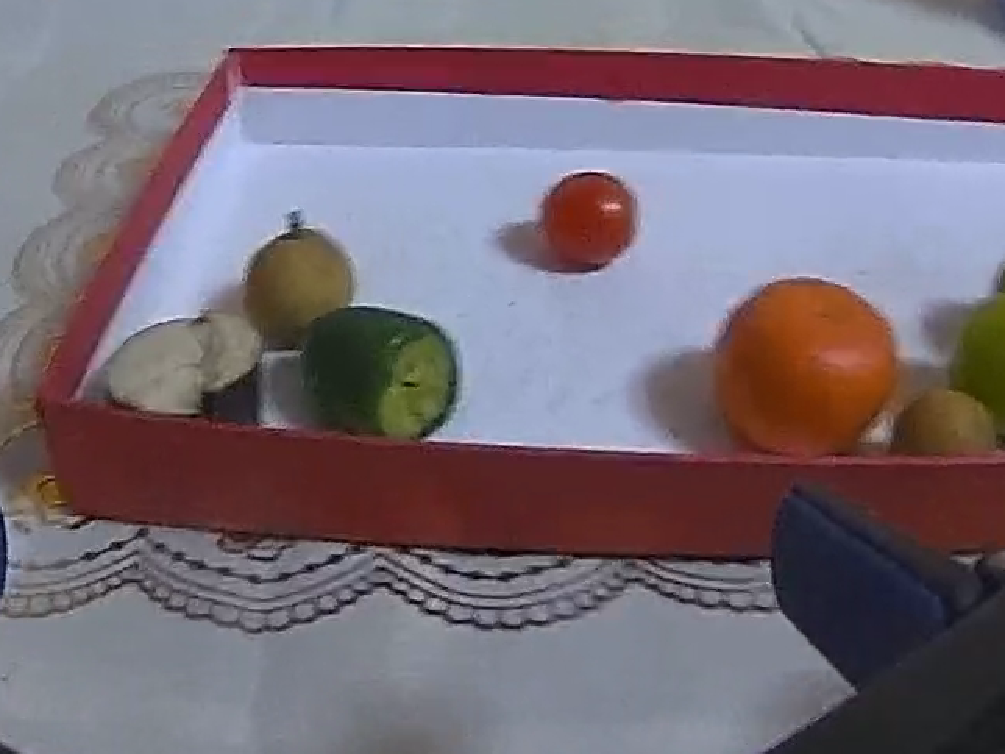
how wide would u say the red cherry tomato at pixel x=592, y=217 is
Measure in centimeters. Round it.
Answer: 3
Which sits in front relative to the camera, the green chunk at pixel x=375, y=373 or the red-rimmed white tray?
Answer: green chunk
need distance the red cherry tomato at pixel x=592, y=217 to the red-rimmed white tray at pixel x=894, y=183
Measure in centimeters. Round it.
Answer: 12
